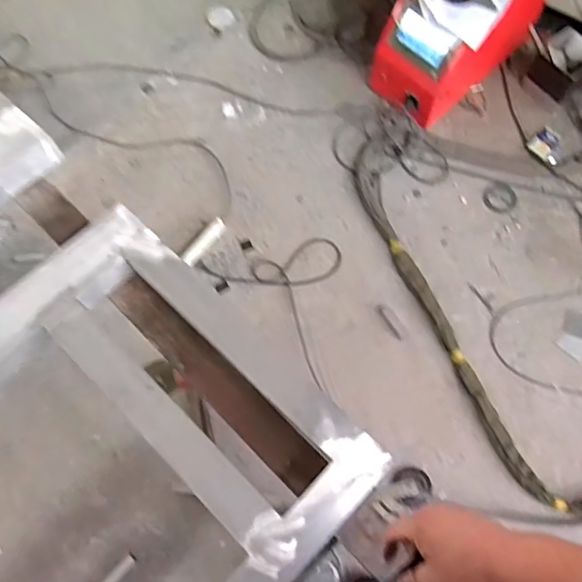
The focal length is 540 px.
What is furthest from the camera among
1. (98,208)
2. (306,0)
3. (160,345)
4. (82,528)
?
(306,0)

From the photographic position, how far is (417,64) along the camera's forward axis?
1.658 meters

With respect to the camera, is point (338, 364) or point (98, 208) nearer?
point (338, 364)

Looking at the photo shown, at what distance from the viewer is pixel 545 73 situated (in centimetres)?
174.3

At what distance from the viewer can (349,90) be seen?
6.049 ft

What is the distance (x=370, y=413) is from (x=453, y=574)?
97.9cm

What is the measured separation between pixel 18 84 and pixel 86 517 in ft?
5.085

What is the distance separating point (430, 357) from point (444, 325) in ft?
0.328

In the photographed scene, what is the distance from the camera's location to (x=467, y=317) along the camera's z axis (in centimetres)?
150.4

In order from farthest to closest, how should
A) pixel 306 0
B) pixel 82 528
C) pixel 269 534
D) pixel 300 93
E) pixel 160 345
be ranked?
pixel 306 0, pixel 300 93, pixel 82 528, pixel 160 345, pixel 269 534

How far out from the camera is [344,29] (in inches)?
80.96

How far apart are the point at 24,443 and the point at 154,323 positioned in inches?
25.09

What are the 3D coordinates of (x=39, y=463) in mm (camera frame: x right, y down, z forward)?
(-634, 437, 1406)

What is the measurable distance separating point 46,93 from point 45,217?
3.339 ft

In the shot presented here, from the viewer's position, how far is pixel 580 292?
1566 millimetres

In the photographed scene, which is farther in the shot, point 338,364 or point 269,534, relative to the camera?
point 338,364

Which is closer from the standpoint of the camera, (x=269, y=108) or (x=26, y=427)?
(x=26, y=427)

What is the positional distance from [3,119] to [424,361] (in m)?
1.183

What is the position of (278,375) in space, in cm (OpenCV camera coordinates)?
(-2.0, 14.6, 93.3)

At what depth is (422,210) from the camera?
1.678m

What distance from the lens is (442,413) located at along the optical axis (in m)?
1.425

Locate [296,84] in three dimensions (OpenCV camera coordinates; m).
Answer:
(0.022, -0.731, 1.896)

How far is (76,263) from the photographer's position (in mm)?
1070
